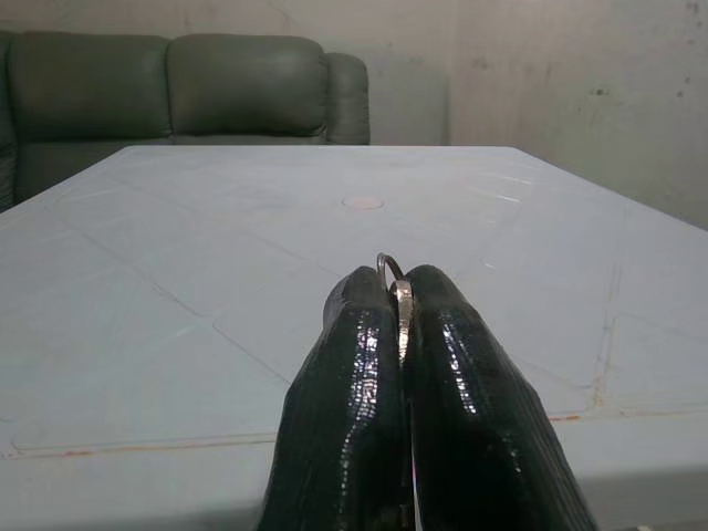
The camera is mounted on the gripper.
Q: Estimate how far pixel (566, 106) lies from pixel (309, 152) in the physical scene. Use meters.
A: roughly 0.653 meters
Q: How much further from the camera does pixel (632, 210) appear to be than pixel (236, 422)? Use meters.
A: It's 0.329 meters farther away.
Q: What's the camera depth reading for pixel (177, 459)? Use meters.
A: Roughly 0.189 meters.
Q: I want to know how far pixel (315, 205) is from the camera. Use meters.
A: I'd estimate 0.519 meters.
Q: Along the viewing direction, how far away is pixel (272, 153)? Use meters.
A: 0.812 meters from the camera.
